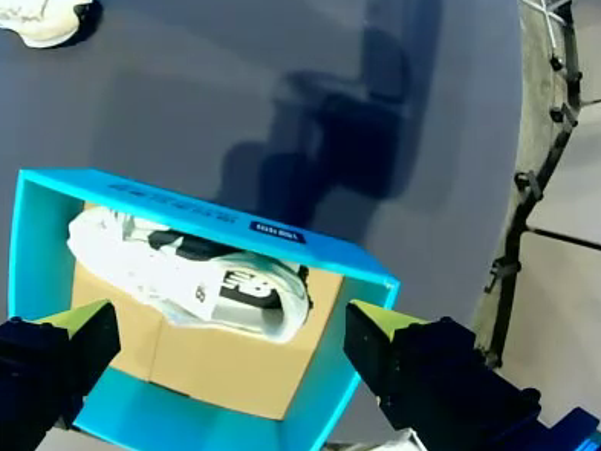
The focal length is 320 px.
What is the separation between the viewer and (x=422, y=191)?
1.339ft

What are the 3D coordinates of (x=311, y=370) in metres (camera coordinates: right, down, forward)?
(0.022, 0.198, 0.412)

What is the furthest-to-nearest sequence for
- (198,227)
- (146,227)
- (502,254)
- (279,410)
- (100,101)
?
(502,254)
(279,410)
(100,101)
(146,227)
(198,227)

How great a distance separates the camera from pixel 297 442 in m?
0.342

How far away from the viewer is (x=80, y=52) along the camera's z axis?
0.328 m

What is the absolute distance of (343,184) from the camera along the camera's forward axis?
1.297 ft

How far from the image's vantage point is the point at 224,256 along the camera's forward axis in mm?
310

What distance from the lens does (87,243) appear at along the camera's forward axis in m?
0.303

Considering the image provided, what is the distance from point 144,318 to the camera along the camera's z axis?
1.289 feet

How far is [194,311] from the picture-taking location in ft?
0.957

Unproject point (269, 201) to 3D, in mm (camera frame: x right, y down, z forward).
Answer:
(-37, -29, 389)

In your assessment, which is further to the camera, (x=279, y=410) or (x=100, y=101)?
(x=279, y=410)

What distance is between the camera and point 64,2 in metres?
0.267

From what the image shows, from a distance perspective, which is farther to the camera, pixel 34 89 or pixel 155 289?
pixel 34 89

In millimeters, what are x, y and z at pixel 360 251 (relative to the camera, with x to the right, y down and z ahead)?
(69, 30, 366)

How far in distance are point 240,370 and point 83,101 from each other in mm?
436

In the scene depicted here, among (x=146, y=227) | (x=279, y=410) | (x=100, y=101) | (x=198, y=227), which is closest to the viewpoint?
(x=198, y=227)

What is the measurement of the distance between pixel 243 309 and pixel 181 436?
204mm

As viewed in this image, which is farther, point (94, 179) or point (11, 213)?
point (11, 213)

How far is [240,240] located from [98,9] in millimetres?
402

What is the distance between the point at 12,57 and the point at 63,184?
1.130ft

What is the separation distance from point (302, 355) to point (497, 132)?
1.395ft

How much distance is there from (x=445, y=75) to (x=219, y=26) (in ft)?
1.041
